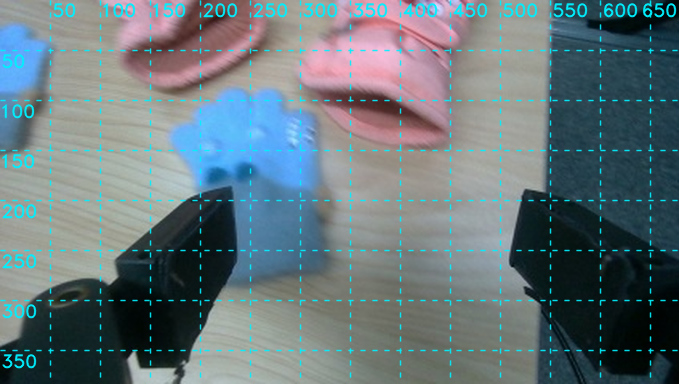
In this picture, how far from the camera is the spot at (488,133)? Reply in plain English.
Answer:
The distance from the camera to the spot at (488,133) is 0.214 meters.
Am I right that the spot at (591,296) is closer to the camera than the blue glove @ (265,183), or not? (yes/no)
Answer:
yes
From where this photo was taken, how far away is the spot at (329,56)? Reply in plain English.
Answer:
The spot at (329,56) appears at a camera distance of 0.196 meters.
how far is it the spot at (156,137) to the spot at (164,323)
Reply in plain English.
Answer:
The 3D distance between the spot at (156,137) and the spot at (164,323) comes to 0.200 meters.
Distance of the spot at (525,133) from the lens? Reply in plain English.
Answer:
The camera's distance to the spot at (525,133) comes out to 0.212 meters.
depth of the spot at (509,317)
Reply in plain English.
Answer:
From where the picture was taken, the spot at (509,317) is about 0.168 meters away.
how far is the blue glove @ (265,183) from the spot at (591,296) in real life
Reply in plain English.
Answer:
Between the spot at (591,296) and the blue glove @ (265,183), the distance is 0.157 meters.
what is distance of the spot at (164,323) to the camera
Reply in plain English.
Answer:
In this image, the depth of the spot at (164,323) is roughly 0.063 meters.
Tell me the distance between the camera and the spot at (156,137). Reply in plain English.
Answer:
Seen from the camera, the spot at (156,137) lies at a depth of 0.231 meters.
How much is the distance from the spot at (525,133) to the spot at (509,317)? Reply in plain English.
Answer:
The spot at (525,133) and the spot at (509,317) are 0.111 meters apart.
